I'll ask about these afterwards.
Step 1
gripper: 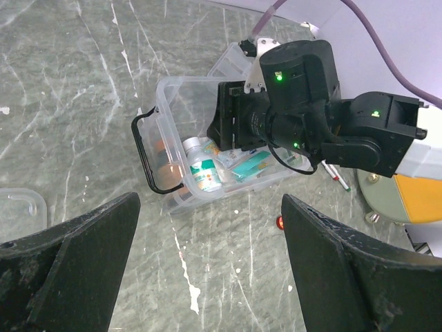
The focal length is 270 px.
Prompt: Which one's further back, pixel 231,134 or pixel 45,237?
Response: Pixel 231,134.

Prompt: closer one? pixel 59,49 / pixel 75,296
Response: Pixel 75,296.

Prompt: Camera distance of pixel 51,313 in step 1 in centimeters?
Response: Approximately 7.4 cm.

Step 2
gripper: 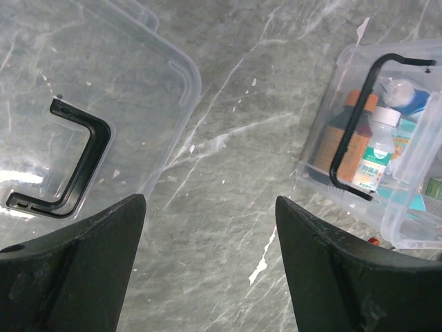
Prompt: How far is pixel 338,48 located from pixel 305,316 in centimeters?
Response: Approximately 26.0 cm.

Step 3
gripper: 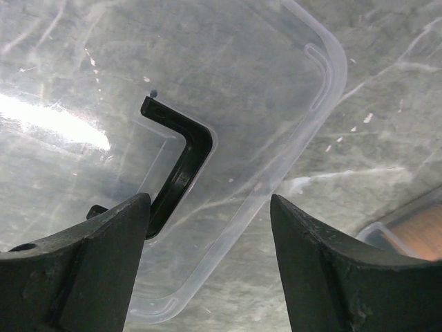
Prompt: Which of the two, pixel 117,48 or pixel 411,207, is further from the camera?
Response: Pixel 411,207.

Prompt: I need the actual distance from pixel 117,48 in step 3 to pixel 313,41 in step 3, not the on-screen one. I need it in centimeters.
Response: Approximately 10.2 cm.

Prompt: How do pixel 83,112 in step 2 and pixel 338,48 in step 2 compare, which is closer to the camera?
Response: Pixel 83,112 in step 2.

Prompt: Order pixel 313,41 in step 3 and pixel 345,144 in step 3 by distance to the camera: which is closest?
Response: Pixel 313,41 in step 3.

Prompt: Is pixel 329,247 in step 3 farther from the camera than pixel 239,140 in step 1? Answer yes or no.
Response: No.

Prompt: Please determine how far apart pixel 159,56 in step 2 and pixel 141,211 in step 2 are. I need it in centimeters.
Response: Approximately 12.2 cm.

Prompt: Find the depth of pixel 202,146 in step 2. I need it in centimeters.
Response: Approximately 24.6 cm.

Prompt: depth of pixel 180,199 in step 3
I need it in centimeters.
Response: Approximately 17.5 cm.

